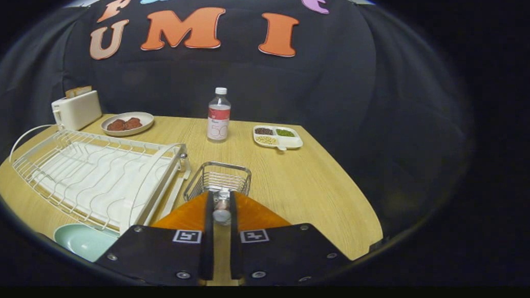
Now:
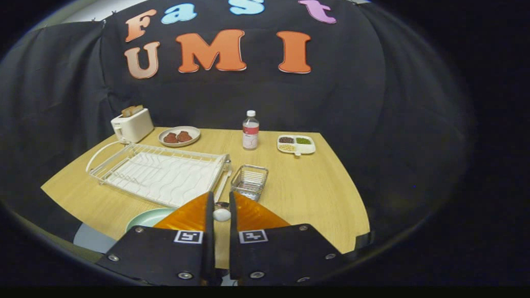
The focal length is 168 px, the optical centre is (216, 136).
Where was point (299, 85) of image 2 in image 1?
[280, 69]
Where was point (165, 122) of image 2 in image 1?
[119, 110]
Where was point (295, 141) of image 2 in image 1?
[275, 132]
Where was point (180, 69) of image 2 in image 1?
[143, 46]
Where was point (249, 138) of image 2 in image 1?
[216, 125]
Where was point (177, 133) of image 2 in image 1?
[126, 120]
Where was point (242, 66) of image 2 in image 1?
[216, 43]
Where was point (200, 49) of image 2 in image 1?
[171, 25]
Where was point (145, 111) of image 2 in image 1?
[93, 93]
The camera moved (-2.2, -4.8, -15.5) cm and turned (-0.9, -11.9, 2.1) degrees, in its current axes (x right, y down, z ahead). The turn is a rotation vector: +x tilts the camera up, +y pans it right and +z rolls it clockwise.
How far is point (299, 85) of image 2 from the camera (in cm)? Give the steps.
Same point in image 1: (280, 69)
Lens distortion: too large to triangulate
Estimated depth ≈ 63.7 cm
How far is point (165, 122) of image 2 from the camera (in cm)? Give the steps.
Same point in image 1: (119, 110)
Lens distortion: too large to triangulate
Estimated depth ≈ 92.8 cm
